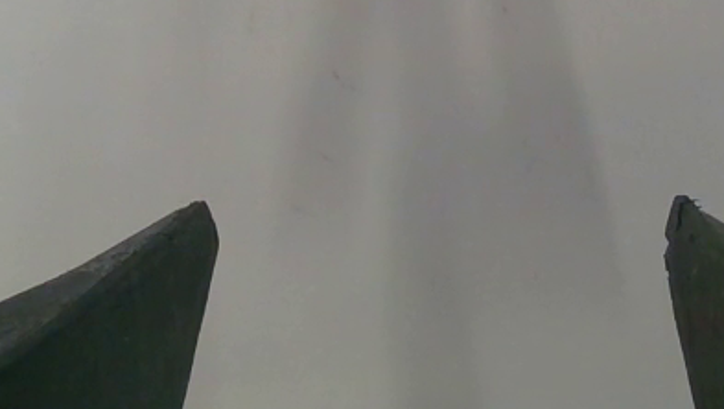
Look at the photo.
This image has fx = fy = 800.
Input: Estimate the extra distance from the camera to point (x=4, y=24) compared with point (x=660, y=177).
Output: 72 mm.
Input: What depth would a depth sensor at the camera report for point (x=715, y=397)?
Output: 121 mm.
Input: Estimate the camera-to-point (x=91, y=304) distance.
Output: 102 mm.
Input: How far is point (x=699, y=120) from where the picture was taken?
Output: 243 mm.
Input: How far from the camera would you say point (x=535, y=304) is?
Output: 229 mm.
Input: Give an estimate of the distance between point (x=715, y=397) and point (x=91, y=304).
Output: 91 mm.
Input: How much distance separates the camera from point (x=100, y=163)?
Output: 275 mm.
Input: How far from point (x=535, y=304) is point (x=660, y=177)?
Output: 57 mm.
